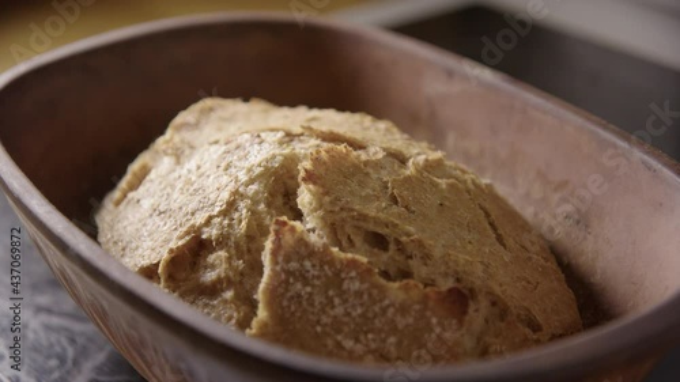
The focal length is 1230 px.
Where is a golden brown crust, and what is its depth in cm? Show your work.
Position in the image: (333, 230)
Opposite edges: (121, 181), (574, 303)
Size in the image = sqrt((574 - 121)^2 + (303 - 181)^2) = 469 px
Actual size ≈ 21.0 cm
Distance from the camera = focal length * actual size / size in the image = 1230 * 21.0 / 469 = 55.1 cm
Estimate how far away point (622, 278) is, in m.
0.578
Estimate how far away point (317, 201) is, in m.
0.543
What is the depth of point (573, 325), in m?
0.560
